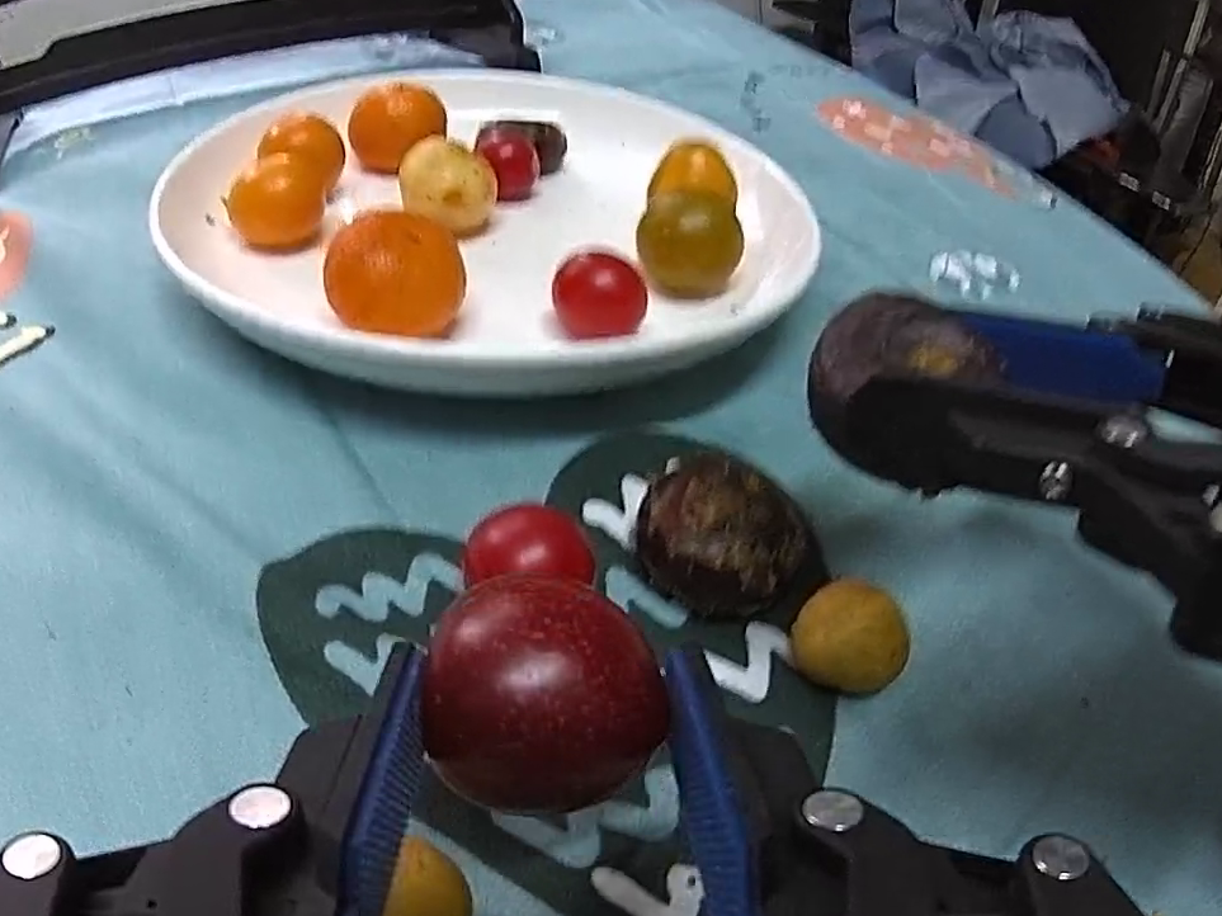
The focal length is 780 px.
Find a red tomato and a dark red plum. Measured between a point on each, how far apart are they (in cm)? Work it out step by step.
Red tomato: at (528, 547), depth ≈ 16.9 cm
Dark red plum: at (545, 712), depth ≈ 10.4 cm
Gap in the image plane ≈ 1.6 cm
Depth gap = 16.9 - 10.4 = 6.5 cm
Straight-line distance = sqrt(gap in the image plane^2 + depth gap^2) = sqrt(1.6^2 + 6.5^2) = 6.7 cm
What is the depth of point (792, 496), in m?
0.218
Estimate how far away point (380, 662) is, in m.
0.164
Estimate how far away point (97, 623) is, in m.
0.165
